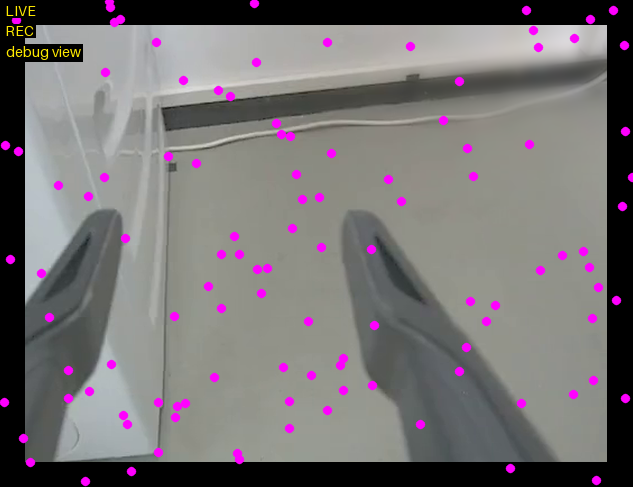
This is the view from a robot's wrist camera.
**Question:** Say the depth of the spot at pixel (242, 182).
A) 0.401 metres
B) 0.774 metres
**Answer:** B)

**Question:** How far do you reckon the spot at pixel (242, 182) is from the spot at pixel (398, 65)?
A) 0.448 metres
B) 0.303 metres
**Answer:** B)

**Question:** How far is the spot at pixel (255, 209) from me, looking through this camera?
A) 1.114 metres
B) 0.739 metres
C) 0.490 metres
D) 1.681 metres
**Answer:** B)

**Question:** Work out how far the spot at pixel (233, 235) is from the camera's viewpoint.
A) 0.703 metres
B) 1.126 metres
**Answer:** A)

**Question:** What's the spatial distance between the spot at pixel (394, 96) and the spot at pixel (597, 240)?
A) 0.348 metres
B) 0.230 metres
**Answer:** A)

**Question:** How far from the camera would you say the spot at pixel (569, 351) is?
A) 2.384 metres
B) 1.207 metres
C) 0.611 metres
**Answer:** C)

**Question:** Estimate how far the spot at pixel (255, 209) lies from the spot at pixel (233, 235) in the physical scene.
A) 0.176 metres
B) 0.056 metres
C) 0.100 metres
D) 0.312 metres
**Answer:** B)

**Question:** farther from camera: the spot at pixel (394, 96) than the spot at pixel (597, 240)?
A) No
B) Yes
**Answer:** B)

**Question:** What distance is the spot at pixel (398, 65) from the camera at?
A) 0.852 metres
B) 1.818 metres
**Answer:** A)

